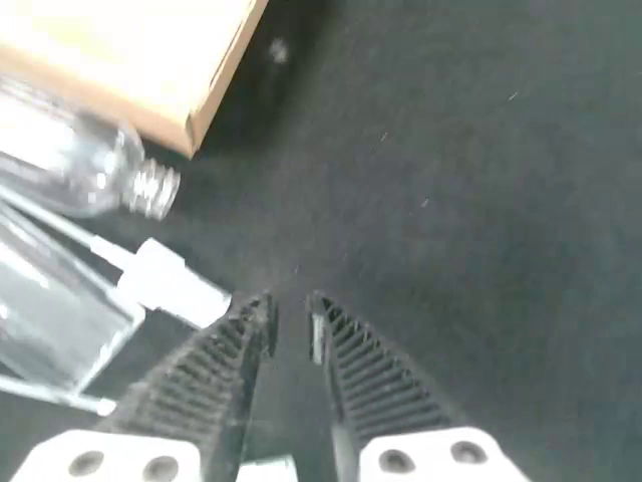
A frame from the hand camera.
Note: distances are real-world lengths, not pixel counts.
What is the distance between the point at (48, 279) and the point at (562, 296), measured point to point? Round it. Spell it out. -> Nine inches
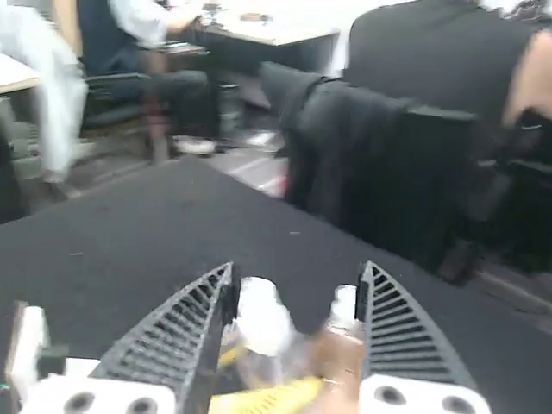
What is the distance between the point at (55, 398) and the point at (46, 282), measured point to point? Round it. Spell it out. -> Twenty inches
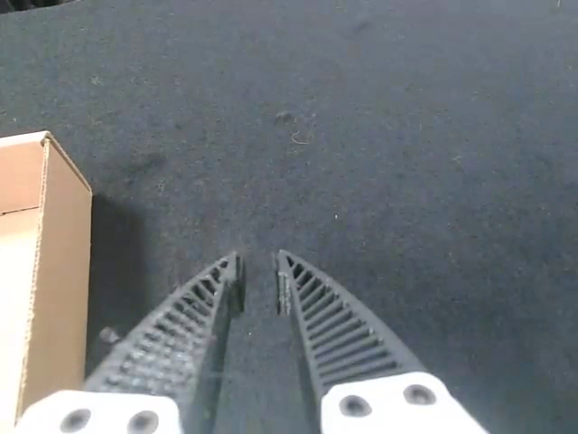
What is the distance between the point at (26, 221) and the point at (228, 158), measured point to point? Round it. Spell it out. -> Five inches
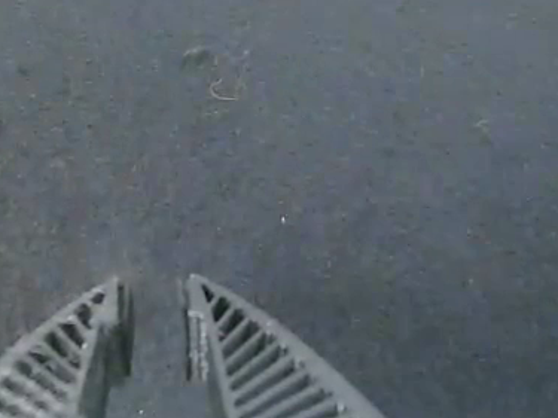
What is the distance between the point at (49, 109) and the point at (185, 73), measured point to point? Round it. Spell it out. -> Two inches
